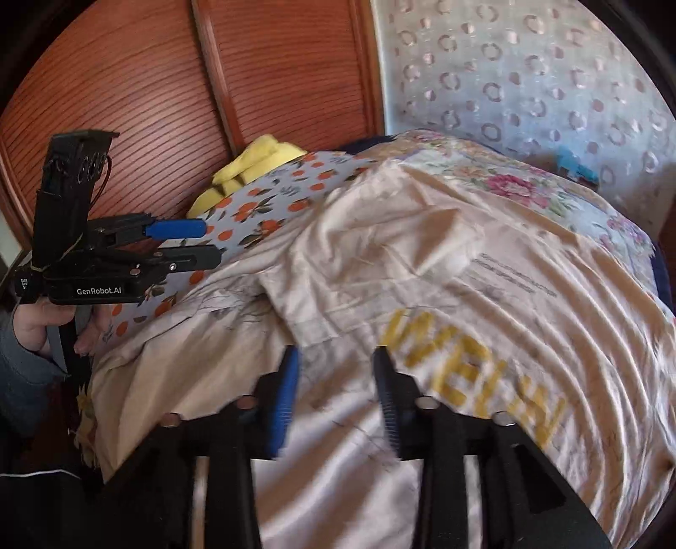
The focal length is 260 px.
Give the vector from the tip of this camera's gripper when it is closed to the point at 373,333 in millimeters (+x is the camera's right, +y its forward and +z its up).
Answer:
(22, 31, 9)

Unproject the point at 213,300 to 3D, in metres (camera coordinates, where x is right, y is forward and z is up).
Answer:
(-0.100, 0.199, -0.010)

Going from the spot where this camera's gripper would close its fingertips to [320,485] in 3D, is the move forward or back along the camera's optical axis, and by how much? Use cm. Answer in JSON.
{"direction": "back", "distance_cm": 2.7}

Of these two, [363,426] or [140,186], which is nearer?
[363,426]

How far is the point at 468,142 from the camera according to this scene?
1.027 m

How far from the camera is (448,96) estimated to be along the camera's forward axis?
1.390 meters

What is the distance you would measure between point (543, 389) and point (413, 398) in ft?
0.370

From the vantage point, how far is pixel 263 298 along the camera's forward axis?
0.663 feet

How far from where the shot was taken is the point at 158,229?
161 mm

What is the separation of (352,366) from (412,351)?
38 millimetres

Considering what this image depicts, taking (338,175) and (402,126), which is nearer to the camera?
(338,175)

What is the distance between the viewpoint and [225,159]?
73.4 centimetres

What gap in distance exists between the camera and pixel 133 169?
1.742 feet

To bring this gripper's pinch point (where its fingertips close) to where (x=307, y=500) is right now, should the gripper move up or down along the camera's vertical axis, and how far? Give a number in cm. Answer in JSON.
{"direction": "down", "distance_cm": 6.6}

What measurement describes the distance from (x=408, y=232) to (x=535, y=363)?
0.481ft

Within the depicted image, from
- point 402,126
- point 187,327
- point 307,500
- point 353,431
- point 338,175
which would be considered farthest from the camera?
point 402,126

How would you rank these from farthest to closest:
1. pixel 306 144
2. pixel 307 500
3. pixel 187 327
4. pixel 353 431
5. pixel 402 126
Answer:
1. pixel 402 126
2. pixel 306 144
3. pixel 187 327
4. pixel 353 431
5. pixel 307 500

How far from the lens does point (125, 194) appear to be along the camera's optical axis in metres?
0.540

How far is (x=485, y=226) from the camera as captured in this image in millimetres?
213

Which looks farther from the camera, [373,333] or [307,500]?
[373,333]

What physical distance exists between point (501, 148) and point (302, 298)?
196.7cm

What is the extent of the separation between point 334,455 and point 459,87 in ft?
6.819

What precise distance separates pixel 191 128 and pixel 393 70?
5.716ft

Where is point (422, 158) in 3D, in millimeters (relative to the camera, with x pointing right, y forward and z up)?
(332, 889, 505)

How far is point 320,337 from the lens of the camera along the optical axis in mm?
164

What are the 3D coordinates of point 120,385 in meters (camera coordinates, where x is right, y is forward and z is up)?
(-0.207, 0.176, -0.092)

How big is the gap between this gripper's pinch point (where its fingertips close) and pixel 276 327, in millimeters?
69
